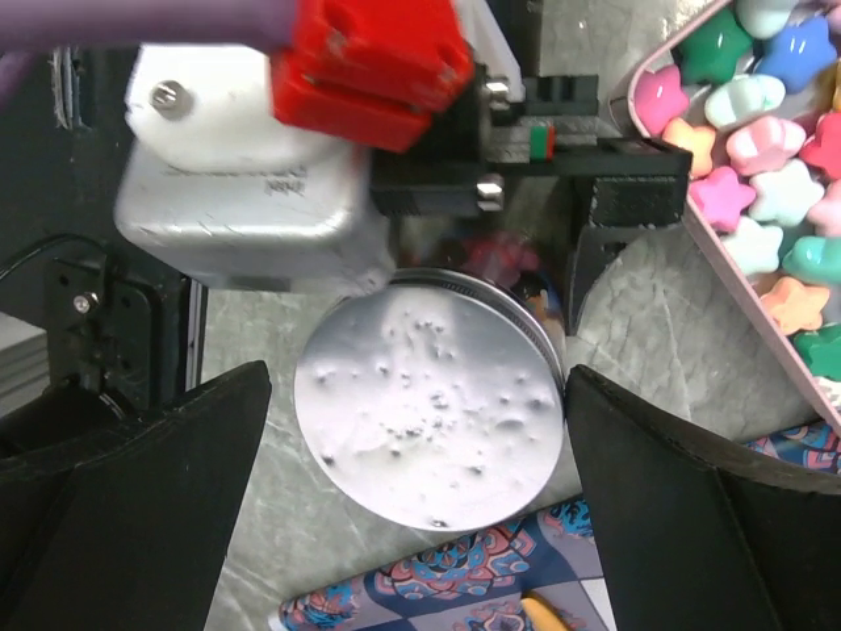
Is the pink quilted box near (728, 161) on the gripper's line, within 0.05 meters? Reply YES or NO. NO.
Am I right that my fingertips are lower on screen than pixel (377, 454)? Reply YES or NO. NO.
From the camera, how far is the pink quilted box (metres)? 0.189
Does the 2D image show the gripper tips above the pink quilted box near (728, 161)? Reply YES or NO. NO.
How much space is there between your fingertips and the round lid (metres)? 0.005
